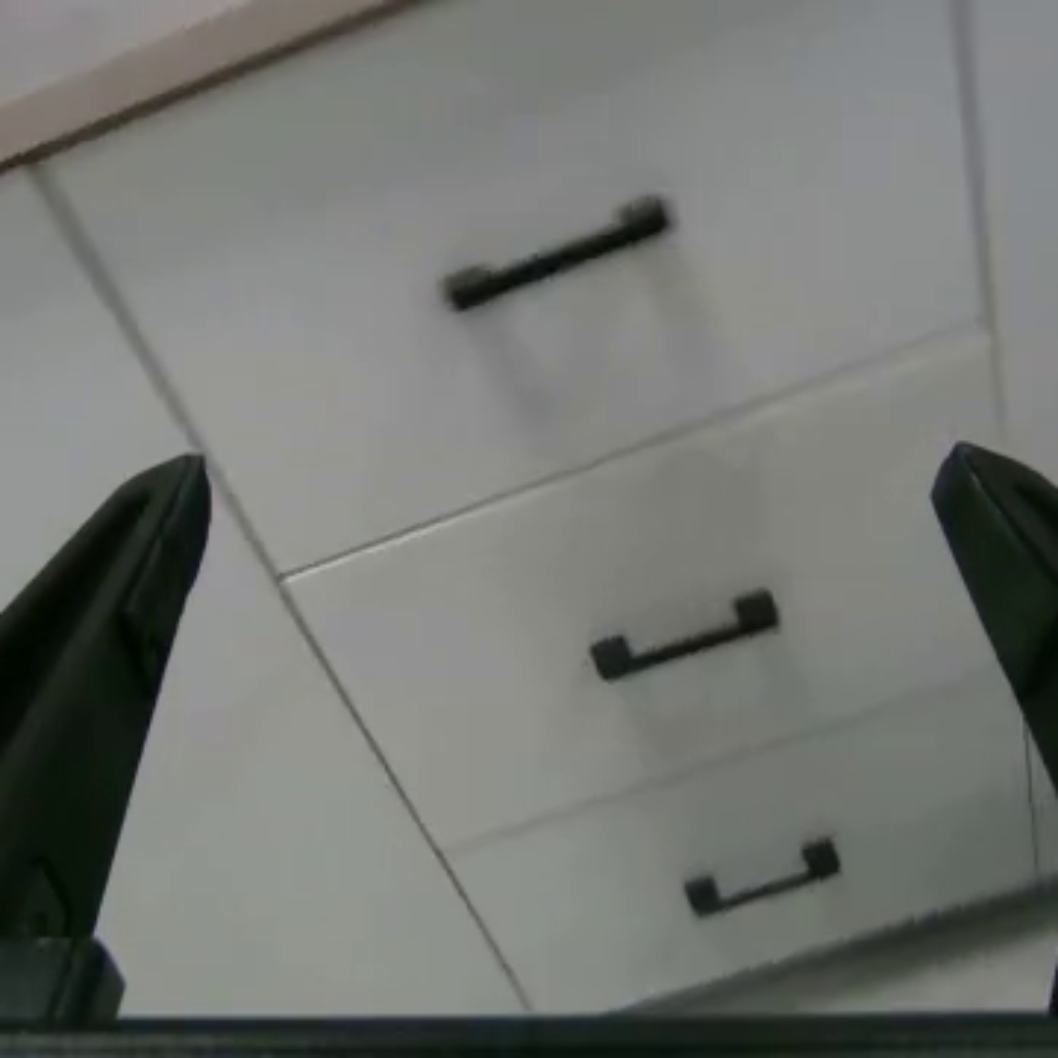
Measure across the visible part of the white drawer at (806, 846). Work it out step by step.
True size ~ 35.4 cm
Edge pixels: (502, 952), (1024, 771)
Apparent size = sqrt((1024 - 502)**2 + (952 - 771)**2) = 552 px
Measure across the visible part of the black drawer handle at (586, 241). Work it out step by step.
True size ~ 10.1 cm
Edge pixels: (447, 298), (668, 209)
Apparent size = sqrt((668 - 447)**2 + (298 - 209)**2) = 238 px
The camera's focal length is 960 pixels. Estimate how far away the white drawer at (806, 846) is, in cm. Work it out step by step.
Distance = focal length * true size / apparent size = 960 * 35.4 / 552 = 61.6 cm
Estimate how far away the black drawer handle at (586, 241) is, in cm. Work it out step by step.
Distance = focal length * true size / apparent size = 960 * 10.1 / 238 = 40.7 cm
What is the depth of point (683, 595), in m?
0.510
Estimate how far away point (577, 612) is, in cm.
50.7
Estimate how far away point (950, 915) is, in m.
0.741
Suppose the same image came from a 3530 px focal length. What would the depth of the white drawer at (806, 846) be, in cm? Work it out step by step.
Distance = focal length * true size / apparent size = 3530 * 35.4 / 552 = 226.4 cm
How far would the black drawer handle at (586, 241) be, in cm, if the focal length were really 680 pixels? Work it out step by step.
Distance = focal length * true size / apparent size = 680 * 10.1 / 238 = 28.9 cm
